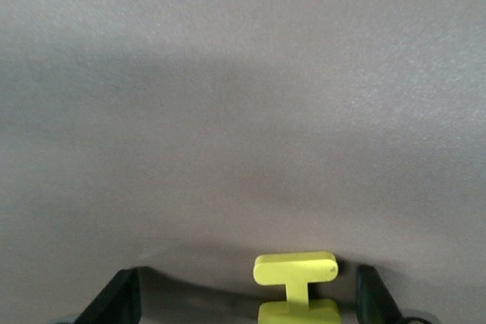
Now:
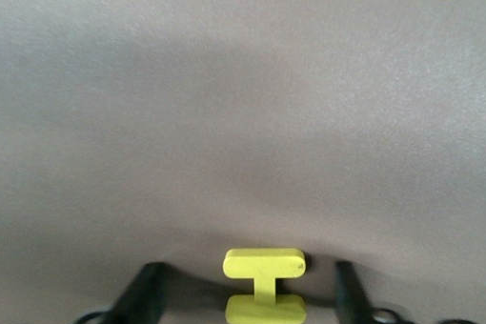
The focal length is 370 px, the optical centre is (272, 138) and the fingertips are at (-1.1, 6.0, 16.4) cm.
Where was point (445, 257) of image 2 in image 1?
[481, 252]
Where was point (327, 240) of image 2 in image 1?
[358, 241]
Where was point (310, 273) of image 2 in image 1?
[342, 277]
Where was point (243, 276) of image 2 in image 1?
[274, 282]
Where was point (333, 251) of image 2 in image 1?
[364, 252]
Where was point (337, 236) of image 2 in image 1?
[368, 237]
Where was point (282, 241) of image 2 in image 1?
[312, 245]
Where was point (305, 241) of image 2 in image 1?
[335, 243]
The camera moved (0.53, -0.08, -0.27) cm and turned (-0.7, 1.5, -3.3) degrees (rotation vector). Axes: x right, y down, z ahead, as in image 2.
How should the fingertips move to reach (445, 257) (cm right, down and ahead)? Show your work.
Same point in image 1: (481, 252)
Lens distortion: small
Without the rotation = (481, 252) rotated by (0.7, -1.5, 3.3) degrees = (461, 257)
Disparity in x = 461 - 445 = 16 px
Pixels from centre = 461 - 272 = 189 px
Depth = (focal length × move right - pixels from centre × move ahead) / disparity = (370 × 0.53 - 189 × (-0.27)) / 16 = (196.1 - (-51.03)) / 16 = 247.13 / 16 = 15.4 cm
Right of the camera = (x - centre x) × depth / focal length = (445 - 272) × 15.4 / 370 = 7.2 cm
Down from the camera = (y - centre y) × depth / focal length = (257 - 138) × 15.4 / 370 = 5.0 cm
From the fingertips = (right, down, depth) - fingertips = (7.2, 5.0, 15.4) - (-1.1, 6.0, 16.4) = (8.3, -1.0, -1.0) cm
Would closing now pinch that exact spot? no
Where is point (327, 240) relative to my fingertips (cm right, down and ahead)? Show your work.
Same point in image 1: (358, 241)
Lens distortion: small
Without the rotation = (358, 241) rotated by (0.7, -1.5, 3.3) degrees = (342, 240)
Disparity in x = 342 - 327 = 15 px
Pixels from centre = 342 - 272 = 70 px
Depth = (focal length × move right - pixels from centre × move ahead) / disparity = (370 × 0.53 - 70 × (-0.27)) / 15 = (196.1 - (-18.9)) / 15 = 215 / 15 = 14.3 cm
Right of the camera = (x - centre x) × depth / focal length = (327 - 272) × 14.3 / 370 = 2.1 cm
Down from the camera = (y - centre y) × depth / focal length = (240 - 138) × 14.3 / 370 = 3.9 cm
From the fingertips = (right, down, depth) - fingertips = (2.1, 3.9, 14.3) - (-1.1, 6.0, 16.4) = (3.2, -2.1, -2.1) cm
Would closing now pinch that exact spot? no
